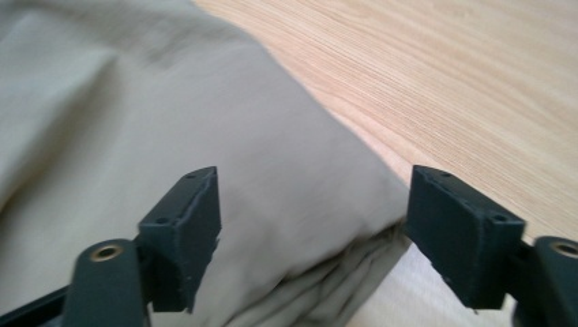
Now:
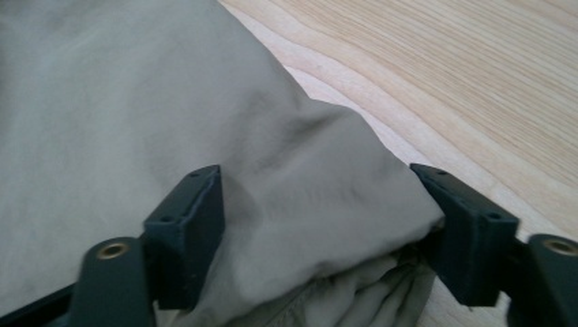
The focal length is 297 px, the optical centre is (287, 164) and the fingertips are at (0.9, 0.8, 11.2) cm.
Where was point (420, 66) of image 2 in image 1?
[402, 121]
